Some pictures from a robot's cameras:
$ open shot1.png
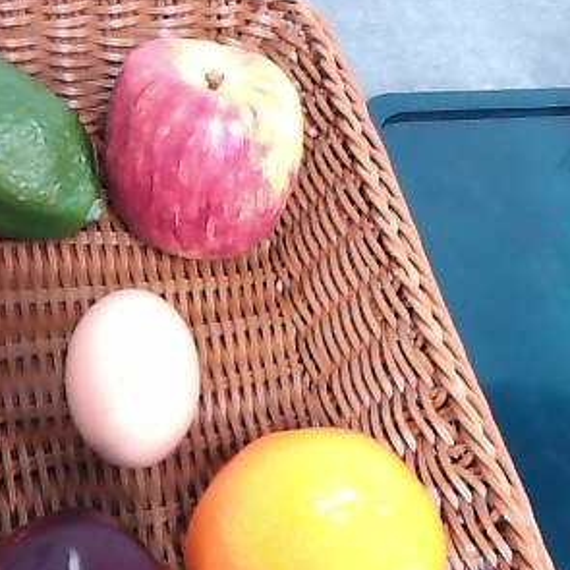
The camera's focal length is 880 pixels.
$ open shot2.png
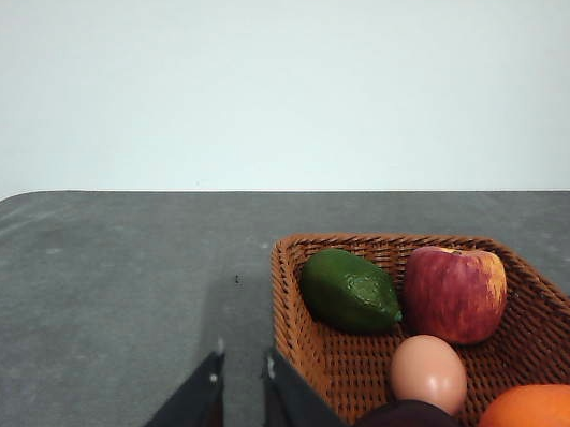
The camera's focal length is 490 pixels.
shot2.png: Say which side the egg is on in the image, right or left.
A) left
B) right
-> B
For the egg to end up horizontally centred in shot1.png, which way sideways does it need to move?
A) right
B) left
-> A
